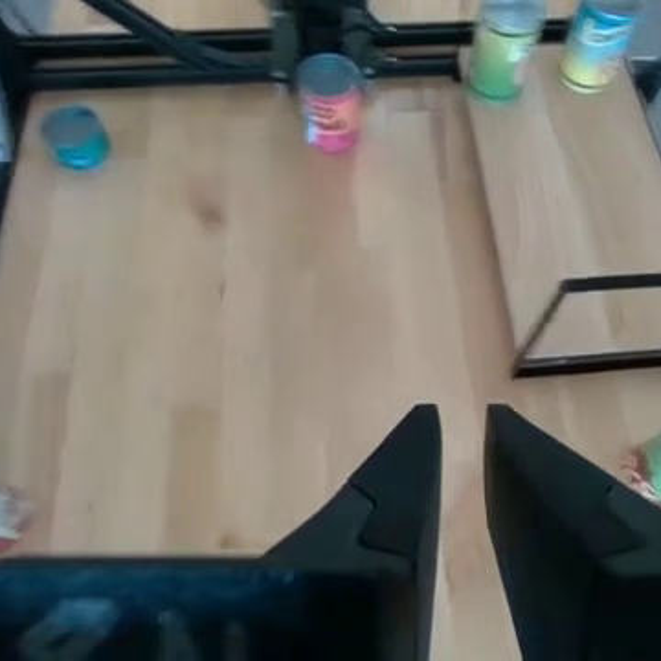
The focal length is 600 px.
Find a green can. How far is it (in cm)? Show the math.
Position in the image: (504, 33)
Edge pixels: (474, 38), (530, 57)
Apparent span = √((530 - 474)² + (57 - 38)²) = 59 px
Actual span ≈ 6.1 cm
Distance = focal length · actual span / apparent span = 600 · 6.1 / 59 = 62.0 cm
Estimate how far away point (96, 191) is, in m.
0.65
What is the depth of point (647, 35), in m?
2.08
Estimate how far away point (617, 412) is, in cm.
56.9
